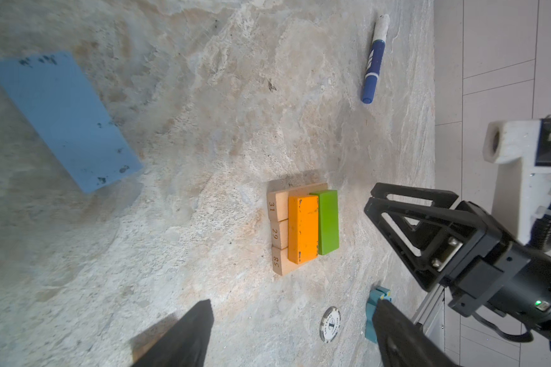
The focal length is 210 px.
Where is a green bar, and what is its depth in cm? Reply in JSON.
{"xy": [328, 196], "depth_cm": 22.0}
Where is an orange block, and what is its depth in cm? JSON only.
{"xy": [303, 206], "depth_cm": 19.7}
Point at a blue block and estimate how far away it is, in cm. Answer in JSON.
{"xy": [46, 85], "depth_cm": 10.1}
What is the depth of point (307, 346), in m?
0.252
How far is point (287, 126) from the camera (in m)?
0.219
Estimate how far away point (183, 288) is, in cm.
15.8
